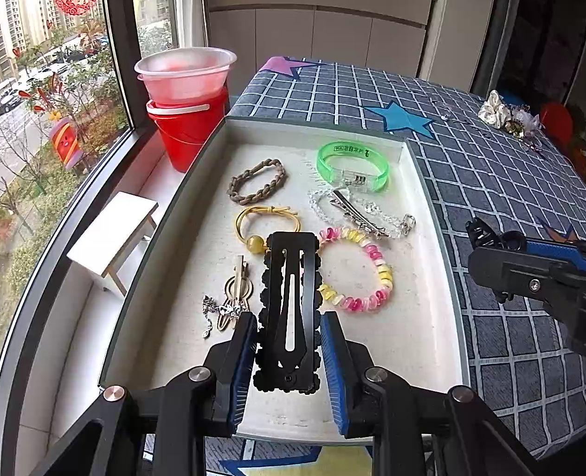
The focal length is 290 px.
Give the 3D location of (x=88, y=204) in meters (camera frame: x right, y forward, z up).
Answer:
(-0.677, 0.769, 0.116)

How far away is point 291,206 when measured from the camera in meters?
0.252

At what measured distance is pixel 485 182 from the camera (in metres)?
0.314

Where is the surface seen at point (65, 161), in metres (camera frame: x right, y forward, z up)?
(-0.738, 0.691, 0.258)

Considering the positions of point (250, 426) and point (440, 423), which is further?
point (250, 426)

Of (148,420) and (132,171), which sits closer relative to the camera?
(148,420)

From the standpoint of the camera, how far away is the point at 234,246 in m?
0.221

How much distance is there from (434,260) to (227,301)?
0.158 m

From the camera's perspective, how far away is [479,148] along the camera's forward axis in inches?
14.67

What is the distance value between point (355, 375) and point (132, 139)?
127.5cm

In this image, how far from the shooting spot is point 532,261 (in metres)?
0.086

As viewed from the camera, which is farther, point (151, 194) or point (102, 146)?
point (151, 194)

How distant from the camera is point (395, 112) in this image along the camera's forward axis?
419 millimetres

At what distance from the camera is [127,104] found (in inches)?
38.65

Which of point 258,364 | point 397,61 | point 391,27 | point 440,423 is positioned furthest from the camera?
point 397,61

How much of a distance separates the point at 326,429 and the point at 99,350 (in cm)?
80.6

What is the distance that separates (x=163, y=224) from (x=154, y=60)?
1.135 metres

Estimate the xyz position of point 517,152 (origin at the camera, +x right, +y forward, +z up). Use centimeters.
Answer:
(42.5, 40.1, 16.6)

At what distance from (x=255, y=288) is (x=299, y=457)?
0.385 ft

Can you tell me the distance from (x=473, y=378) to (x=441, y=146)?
318 mm

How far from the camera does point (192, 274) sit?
0.202 meters

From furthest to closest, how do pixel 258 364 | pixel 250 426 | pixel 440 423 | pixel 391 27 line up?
pixel 391 27 → pixel 250 426 → pixel 258 364 → pixel 440 423

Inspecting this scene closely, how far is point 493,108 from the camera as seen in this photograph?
461 millimetres
